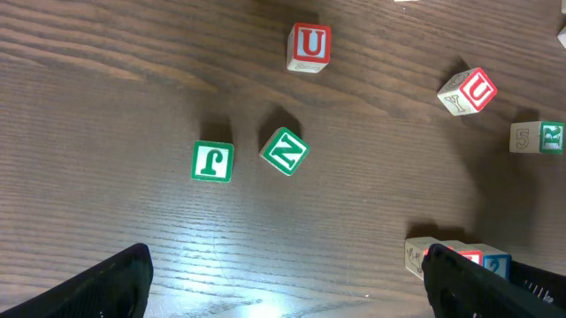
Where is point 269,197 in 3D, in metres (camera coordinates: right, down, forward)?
(-0.014, 0.034, 0.260)

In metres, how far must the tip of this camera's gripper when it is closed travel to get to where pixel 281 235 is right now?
0.172

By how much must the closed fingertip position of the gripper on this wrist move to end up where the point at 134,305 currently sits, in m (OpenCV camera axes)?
(-0.045, 0.011, -0.007)

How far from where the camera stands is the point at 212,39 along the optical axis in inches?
9.72

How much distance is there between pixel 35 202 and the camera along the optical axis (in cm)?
22.9

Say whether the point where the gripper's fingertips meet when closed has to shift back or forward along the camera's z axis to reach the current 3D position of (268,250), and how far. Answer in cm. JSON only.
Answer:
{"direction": "forward", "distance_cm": 16.6}

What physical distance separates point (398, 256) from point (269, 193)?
14.5 cm

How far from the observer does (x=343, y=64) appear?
266 mm

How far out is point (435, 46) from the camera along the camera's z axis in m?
0.281

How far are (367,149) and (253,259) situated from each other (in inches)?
5.78

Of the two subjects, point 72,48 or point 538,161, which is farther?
point 538,161

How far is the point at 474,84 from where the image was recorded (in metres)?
0.255

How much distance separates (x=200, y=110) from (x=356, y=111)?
5.60 inches

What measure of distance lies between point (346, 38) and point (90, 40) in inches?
8.59

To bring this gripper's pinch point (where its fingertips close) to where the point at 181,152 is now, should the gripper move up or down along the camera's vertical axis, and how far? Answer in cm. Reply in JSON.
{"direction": "up", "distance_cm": 4.0}

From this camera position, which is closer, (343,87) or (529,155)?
(343,87)

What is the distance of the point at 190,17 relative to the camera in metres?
0.243

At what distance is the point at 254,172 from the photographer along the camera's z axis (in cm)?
25.7

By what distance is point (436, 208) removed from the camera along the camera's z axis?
0.944 feet

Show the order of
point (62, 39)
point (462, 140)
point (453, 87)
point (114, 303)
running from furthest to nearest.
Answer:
point (462, 140) > point (453, 87) > point (62, 39) > point (114, 303)

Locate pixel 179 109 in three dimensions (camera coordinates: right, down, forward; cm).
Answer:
(-9.0, -4.3, 24.4)

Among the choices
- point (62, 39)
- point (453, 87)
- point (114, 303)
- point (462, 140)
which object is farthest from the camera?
point (462, 140)

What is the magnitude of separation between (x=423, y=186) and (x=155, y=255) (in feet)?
0.846

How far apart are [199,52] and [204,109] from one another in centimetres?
4.8

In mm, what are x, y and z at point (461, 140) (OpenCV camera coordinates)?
(179, -20, 289)

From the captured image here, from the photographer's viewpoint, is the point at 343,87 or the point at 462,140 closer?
the point at 343,87

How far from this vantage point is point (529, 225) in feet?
1.006
